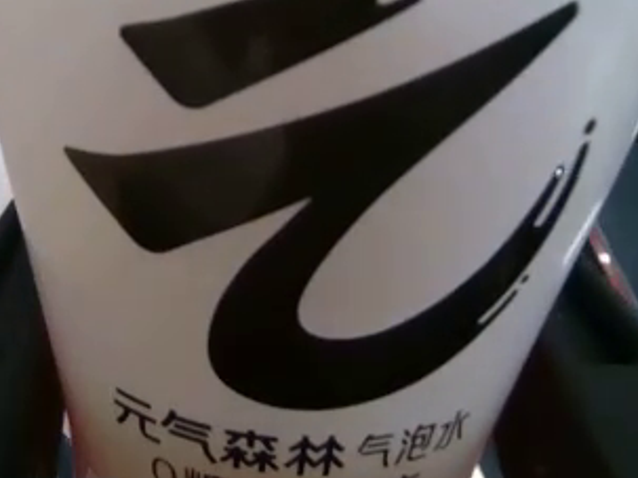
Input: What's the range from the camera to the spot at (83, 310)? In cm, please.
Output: 7.0 centimetres
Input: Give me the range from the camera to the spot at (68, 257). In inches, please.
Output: 2.6 inches
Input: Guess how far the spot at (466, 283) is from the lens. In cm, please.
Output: 6.8 centimetres
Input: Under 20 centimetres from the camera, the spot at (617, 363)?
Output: yes
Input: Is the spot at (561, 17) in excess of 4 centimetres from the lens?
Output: yes
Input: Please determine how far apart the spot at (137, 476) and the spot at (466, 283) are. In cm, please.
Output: 4.5 centimetres
